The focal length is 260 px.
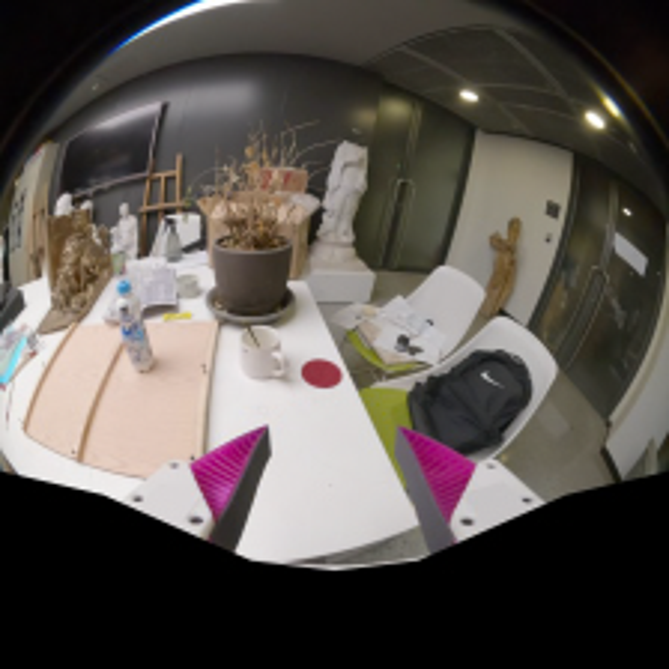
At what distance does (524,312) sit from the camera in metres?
2.73

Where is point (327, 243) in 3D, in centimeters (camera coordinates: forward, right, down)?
(241.1, -8.8, -86.2)

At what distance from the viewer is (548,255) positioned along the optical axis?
2252 mm

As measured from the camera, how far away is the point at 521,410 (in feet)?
2.33

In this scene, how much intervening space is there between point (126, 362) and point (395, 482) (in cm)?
63.1

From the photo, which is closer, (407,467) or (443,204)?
(407,467)

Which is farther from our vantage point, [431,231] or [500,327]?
[431,231]

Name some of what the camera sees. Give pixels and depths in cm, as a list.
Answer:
- worktop [285, 419]: 45.8 cm

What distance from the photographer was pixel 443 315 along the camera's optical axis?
1304 millimetres

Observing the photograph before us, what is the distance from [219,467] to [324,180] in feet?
9.94

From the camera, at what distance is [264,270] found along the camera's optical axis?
24.38 inches

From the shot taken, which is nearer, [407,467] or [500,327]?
[407,467]

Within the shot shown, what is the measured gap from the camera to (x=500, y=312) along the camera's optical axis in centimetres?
311.0

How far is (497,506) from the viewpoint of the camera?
61 mm

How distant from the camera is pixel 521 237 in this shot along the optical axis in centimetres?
258.0

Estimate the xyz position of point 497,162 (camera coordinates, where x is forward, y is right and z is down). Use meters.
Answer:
(2.535, 2.299, -2.430)

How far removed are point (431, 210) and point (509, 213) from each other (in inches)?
46.19

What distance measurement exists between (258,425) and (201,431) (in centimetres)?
10.5
